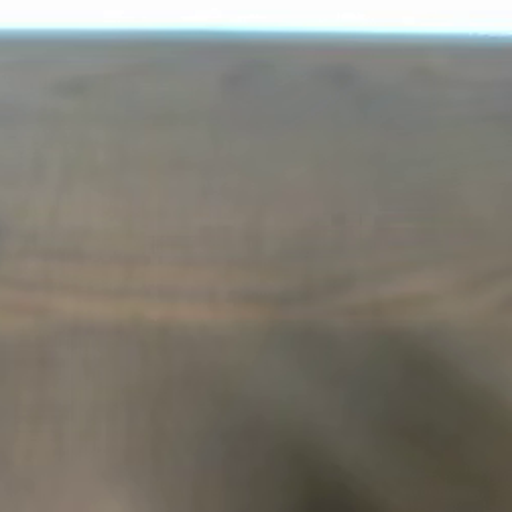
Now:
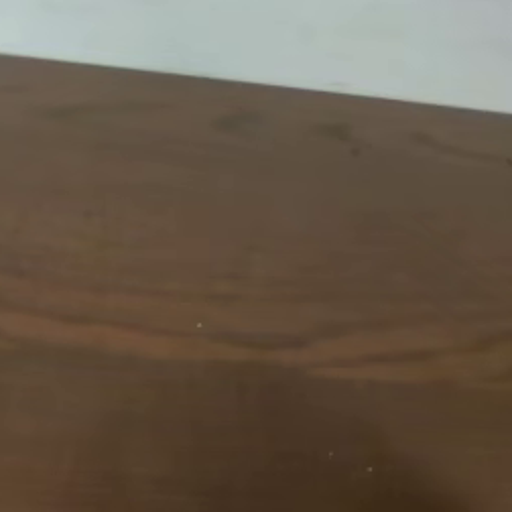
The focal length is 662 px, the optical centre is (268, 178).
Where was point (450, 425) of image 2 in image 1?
[445, 362]
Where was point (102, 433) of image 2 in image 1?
[147, 395]
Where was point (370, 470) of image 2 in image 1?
[375, 407]
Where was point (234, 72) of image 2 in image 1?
[238, 22]
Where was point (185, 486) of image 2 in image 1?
[220, 434]
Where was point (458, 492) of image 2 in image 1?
[451, 421]
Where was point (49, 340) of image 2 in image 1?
[94, 315]
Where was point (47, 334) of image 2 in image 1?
[91, 310]
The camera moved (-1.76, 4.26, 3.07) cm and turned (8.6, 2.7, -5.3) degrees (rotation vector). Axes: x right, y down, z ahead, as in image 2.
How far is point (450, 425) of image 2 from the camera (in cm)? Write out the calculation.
Same point in image 1: (445, 362)
Lens distortion: small
Without the rotation = (445, 362) rotated by (-8.6, -2.7, 5.3) degrees = (398, 487)
Parallax in y = 487 − 425 = 62 px
Pixels from centre = 487 − 178 = 309 px
Depth = (focal length × move down − pixels from centre × move ahead) ÷ parallax = (662 × 4.26 − 309 × 3.07) ÷ 62 = (2820.12 − 948.63) ÷ 62 = 1871.49 ÷ 62 = 30.2 cm
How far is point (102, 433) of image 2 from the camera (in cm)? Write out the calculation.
Same point in image 1: (147, 395)
Lens distortion: small
Without the rotation = (147, 395) rotated by (-8.6, -2.7, 5.3) degrees = (80, 500)
Parallax in y = 500 − 433 = 67 px
Pixels from centre = 500 − 178 = 322 px
Depth = (focal length × move down − pixels from centre × move ahead) ÷ parallax = (662 × 4.26 − 322 × 3.07) ÷ 67 = (2820.12 − 988.54) ÷ 67 = 1831.58 ÷ 67 = 27.3 cm
